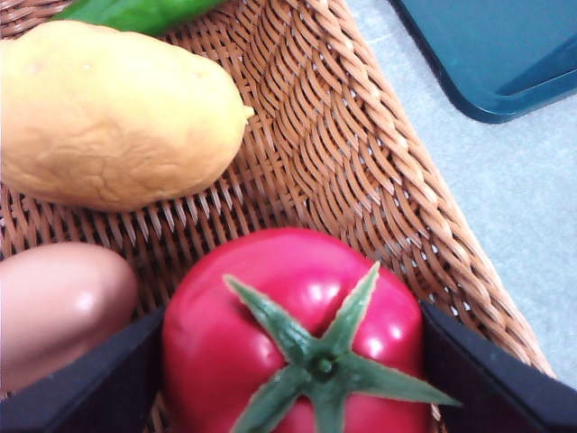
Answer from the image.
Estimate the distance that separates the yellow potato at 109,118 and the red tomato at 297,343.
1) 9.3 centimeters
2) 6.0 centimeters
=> 1
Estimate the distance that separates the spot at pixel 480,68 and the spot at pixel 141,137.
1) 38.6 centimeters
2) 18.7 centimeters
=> 2
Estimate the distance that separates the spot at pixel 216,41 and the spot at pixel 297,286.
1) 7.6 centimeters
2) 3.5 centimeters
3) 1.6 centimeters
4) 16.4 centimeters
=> 4
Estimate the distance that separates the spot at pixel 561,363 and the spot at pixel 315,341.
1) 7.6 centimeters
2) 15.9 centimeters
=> 2
